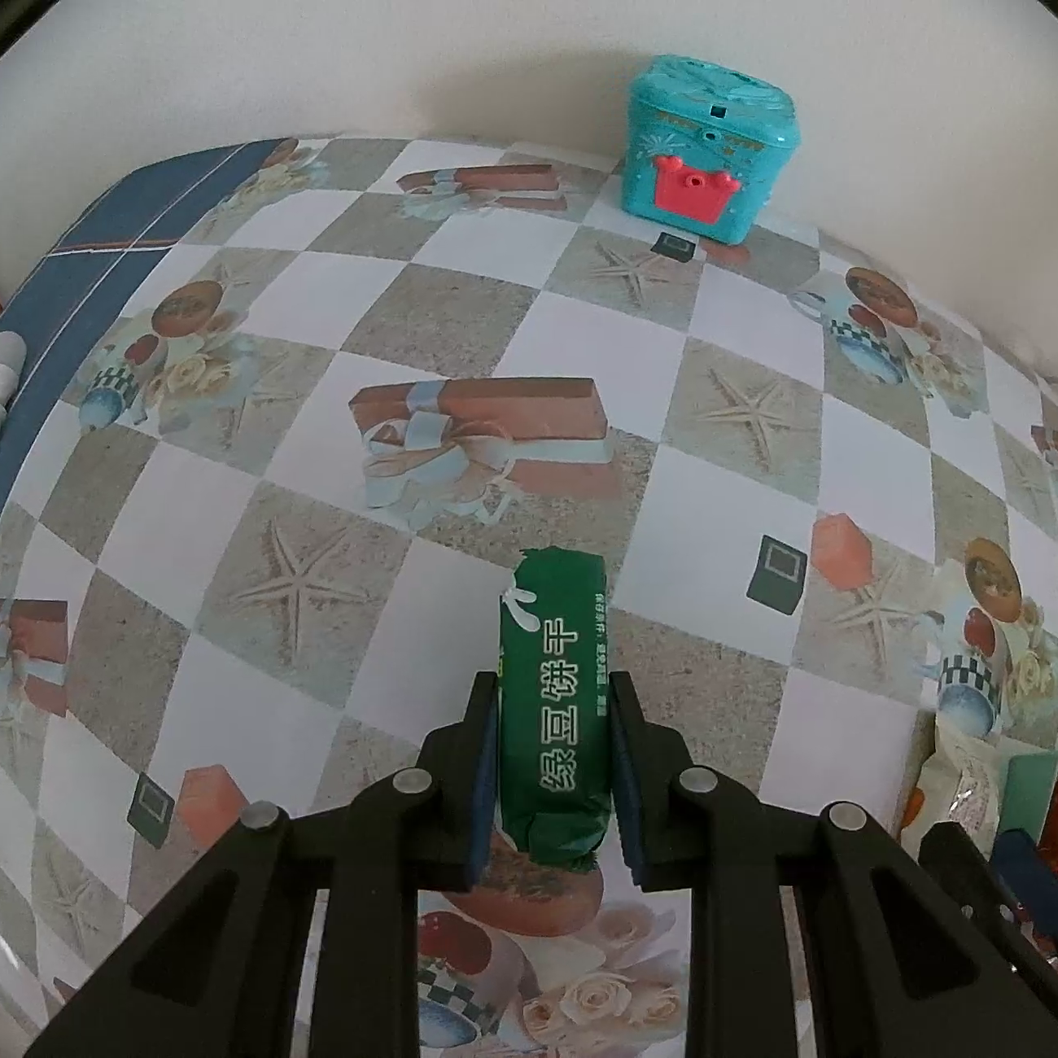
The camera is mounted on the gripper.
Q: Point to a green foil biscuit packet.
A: [554, 701]
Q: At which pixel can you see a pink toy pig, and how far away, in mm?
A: I don't see the pink toy pig anywhere in the frame.
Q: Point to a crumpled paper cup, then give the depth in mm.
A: The camera can't see the crumpled paper cup from here.
